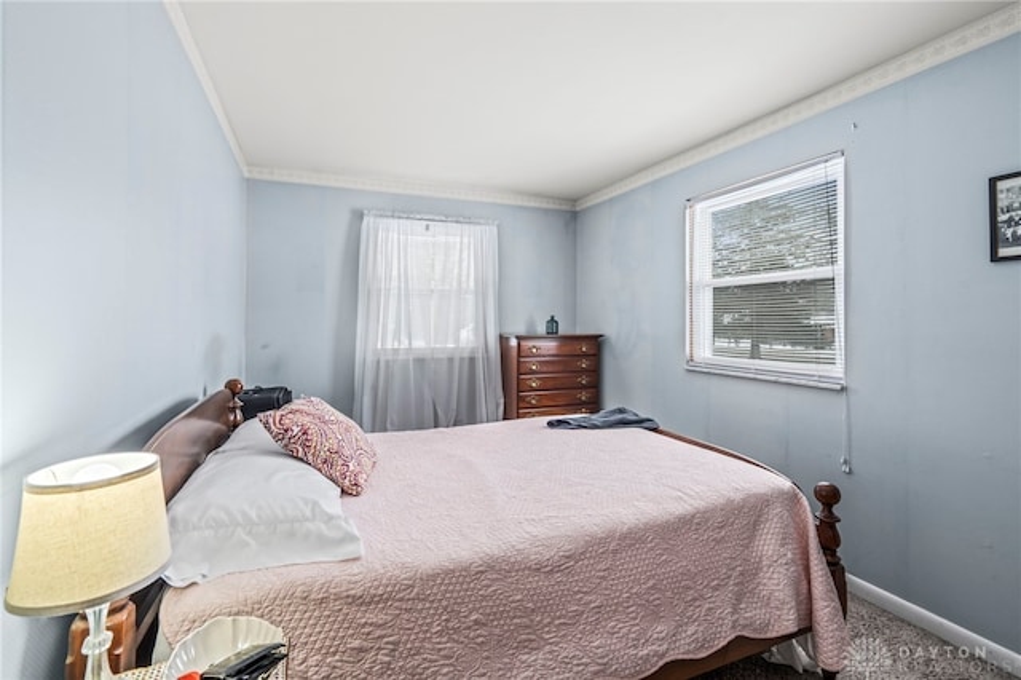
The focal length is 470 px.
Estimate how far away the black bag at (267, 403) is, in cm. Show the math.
Endpoints: (239, 409), (292, 391)
Physical size ≈ 32.5 cm
Size in the image = √((292 - 239)² + (409 - 391)²) = 56 px
Depth = focal length · physical size / size in the image = 470 · 32.5 / 56 = 272.8 cm
